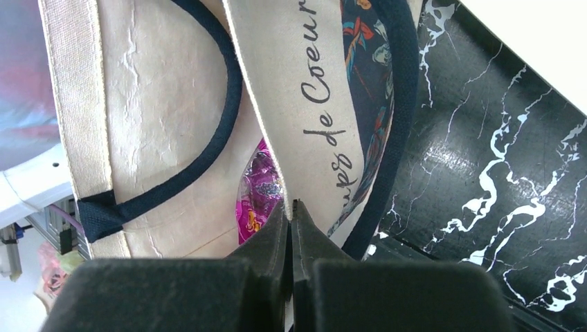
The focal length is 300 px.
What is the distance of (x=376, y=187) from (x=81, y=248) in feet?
3.234

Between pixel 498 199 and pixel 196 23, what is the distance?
0.328 m

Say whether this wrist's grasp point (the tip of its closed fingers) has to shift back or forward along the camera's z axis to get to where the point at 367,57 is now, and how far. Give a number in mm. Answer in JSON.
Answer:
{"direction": "forward", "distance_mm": 30}

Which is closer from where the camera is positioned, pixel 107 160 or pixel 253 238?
pixel 253 238

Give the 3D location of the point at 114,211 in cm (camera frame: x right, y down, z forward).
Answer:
(-13.7, 3.2, 22.7)

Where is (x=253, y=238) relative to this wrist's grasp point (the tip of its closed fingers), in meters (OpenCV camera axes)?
(-0.005, 0.004, -0.054)

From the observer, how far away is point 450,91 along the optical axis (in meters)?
0.300

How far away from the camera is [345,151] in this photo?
0.166m

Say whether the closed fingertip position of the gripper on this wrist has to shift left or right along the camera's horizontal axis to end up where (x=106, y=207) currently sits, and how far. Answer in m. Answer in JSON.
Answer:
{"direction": "left", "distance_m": 0.132}

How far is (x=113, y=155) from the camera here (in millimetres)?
220

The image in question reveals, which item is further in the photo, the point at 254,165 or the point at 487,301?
the point at 254,165

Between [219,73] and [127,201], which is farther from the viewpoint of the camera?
[219,73]

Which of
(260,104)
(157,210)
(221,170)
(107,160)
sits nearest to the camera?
(260,104)

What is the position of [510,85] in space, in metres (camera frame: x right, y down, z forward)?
(0.200, -0.077, 0.274)

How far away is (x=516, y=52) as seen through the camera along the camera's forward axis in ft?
0.667

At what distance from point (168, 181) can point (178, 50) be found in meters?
0.107

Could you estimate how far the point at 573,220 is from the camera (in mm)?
278

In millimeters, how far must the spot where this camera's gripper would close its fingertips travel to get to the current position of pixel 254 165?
137

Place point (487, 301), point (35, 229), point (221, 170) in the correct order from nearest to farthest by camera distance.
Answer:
point (487, 301) < point (221, 170) < point (35, 229)

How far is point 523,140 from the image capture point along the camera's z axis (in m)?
0.280

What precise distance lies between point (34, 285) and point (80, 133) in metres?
1.400

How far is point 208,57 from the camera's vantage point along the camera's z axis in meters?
0.255

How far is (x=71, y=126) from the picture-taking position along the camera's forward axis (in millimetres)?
195

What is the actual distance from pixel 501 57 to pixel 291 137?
9.78 inches

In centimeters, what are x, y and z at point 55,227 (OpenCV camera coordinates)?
(-69.2, 17.1, 86.2)

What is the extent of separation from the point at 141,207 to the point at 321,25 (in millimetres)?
193

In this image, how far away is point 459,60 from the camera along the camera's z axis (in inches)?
11.37
